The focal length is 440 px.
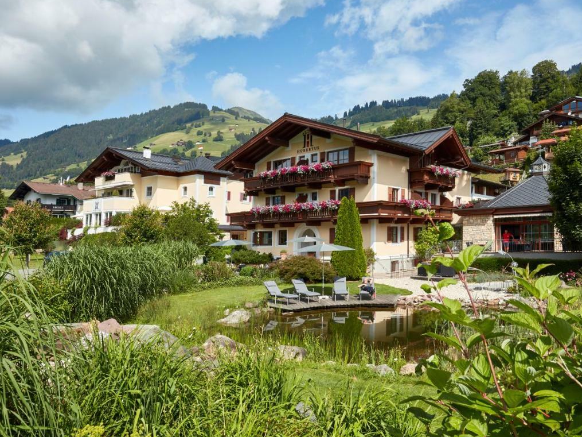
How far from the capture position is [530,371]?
4.70ft

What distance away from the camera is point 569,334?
4.31 ft

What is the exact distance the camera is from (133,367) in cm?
359

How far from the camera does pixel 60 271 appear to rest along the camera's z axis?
10.8 meters

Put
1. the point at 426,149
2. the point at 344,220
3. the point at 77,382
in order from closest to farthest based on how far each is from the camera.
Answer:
the point at 77,382 < the point at 344,220 < the point at 426,149

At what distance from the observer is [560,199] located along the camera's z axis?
18.7 metres

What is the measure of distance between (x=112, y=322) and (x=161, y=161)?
37217 millimetres

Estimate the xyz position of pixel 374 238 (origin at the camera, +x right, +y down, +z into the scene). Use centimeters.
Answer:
(479, 113, 2570)

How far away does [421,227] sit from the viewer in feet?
93.0

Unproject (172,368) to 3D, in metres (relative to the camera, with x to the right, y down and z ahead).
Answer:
(-1.04, 1.31, 3.81)

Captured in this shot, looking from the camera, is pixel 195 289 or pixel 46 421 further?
pixel 195 289

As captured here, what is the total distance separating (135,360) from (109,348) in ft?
1.01

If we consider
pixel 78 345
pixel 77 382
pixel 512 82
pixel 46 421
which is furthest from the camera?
pixel 512 82

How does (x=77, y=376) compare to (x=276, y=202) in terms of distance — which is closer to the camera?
(x=77, y=376)

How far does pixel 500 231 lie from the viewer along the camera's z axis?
94.9 feet

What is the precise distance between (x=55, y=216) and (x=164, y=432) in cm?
6693

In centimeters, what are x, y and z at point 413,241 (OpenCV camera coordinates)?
(781, 146, 2849)

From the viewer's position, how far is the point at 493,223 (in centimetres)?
2570

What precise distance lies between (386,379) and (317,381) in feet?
3.07

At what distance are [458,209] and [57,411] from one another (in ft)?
86.8

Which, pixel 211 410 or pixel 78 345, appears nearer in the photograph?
pixel 211 410

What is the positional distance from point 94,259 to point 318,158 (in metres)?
19.7

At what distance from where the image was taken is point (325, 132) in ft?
91.6
